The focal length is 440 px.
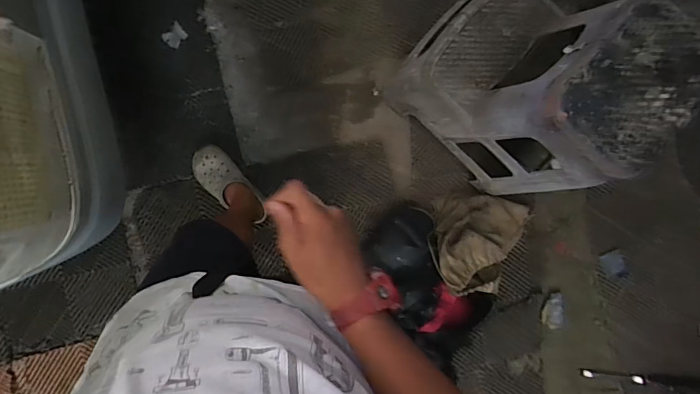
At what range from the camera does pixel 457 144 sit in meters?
1.239

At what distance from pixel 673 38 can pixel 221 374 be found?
3.076 ft

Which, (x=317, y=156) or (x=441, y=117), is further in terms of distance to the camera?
(x=317, y=156)

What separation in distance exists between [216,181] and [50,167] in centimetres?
61.4

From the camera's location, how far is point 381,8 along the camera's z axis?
139.1 cm

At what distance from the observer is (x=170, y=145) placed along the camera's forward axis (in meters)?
1.319

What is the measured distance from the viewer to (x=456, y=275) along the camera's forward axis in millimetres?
1248

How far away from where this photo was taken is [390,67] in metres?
1.359

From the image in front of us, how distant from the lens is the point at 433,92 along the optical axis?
109.4cm

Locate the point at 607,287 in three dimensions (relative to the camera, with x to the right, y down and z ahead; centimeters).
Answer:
(79.1, 27.6, 140.7)

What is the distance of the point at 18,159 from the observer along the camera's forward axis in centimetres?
59.0

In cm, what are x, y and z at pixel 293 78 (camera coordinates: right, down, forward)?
(-17.3, -36.4, 132.7)

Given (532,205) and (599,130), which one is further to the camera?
(532,205)

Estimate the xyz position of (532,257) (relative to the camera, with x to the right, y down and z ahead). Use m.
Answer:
(0.570, 0.189, 1.416)

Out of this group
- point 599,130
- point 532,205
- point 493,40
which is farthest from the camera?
point 532,205

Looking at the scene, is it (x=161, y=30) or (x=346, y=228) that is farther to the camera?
(x=161, y=30)

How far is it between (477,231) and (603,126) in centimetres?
55.6

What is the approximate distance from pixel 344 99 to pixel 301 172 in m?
0.267

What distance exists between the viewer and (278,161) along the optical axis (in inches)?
53.17

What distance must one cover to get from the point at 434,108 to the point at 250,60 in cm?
58.4

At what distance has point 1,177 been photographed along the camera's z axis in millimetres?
549

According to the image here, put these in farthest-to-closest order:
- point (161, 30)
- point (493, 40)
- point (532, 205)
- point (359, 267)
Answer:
point (532, 205), point (161, 30), point (493, 40), point (359, 267)

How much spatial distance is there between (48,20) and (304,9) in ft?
2.311
